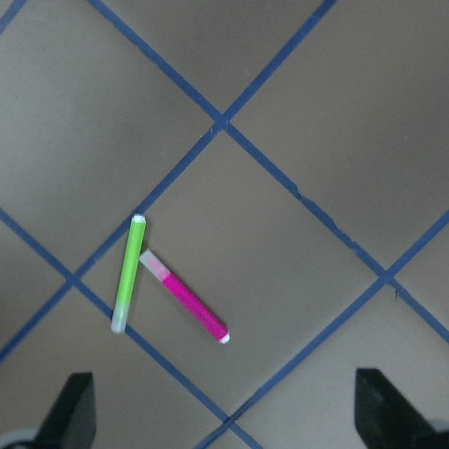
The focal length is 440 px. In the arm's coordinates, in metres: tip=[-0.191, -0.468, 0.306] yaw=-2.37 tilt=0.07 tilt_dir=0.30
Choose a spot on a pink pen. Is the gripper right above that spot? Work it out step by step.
Pink pen: pixel (189, 299)
Where the gripper would land: (220, 255)
Error right in the picture ≈ -0.035 m
Error up in the picture ≈ -0.047 m
Picture right, in the arm's axes = (cos(yaw), sin(yaw)) = (cos(-2.37), sin(-2.37)) = (-0.717, -0.697)
Picture up, in the arm's axes = (-sin(yaw), cos(yaw)) = (0.697, -0.717)
Move = error right · picture right + error up · picture up = -0.035 · (-0.717, -0.697) + (-0.047) · (0.697, -0.717) = (-0.008, 0.058) m
Goal = tip + move = (-0.191, -0.468) + (-0.008, 0.058) = (-0.199, -0.410) m
Distance to move = √((-0.008)² + 0.058²) = 0.059 m
Lined up (within 0.02 m)? 0.059 ≥ 0.02, so no
